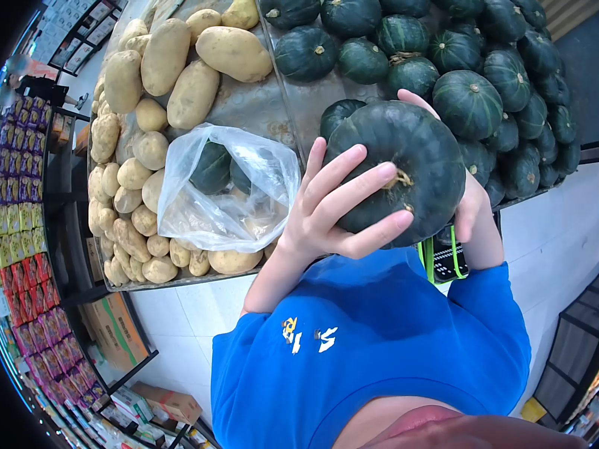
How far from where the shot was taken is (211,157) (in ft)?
1.075

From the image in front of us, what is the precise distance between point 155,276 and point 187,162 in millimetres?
415

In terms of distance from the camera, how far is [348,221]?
15.9 centimetres

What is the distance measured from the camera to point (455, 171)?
0.369 ft

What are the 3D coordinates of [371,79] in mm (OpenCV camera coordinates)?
(102, -216, 280)

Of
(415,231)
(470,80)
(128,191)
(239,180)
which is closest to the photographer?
(415,231)

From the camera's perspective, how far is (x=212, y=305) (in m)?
1.654

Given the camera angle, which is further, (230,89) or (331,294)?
(230,89)

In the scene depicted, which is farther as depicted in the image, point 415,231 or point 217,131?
point 217,131

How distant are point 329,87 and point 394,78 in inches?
4.52

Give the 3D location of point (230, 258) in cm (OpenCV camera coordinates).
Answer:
(-13.4, 6.5, 42.6)

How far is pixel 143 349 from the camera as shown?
5.684 ft

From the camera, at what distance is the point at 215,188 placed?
0.362 meters

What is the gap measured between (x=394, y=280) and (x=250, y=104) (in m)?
0.369

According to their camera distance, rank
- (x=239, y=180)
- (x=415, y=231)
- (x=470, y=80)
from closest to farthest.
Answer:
(x=415, y=231), (x=470, y=80), (x=239, y=180)

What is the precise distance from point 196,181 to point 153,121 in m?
0.159

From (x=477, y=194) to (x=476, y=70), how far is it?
0.803ft

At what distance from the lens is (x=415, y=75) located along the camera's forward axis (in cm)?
25.2

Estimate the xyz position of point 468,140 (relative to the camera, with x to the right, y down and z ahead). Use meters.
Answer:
(0.250, -0.125, 0.259)

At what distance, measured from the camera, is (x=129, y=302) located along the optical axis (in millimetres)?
1911

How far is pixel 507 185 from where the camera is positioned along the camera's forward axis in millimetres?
319

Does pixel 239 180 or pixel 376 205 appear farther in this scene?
pixel 239 180

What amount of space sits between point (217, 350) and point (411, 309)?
0.281 meters
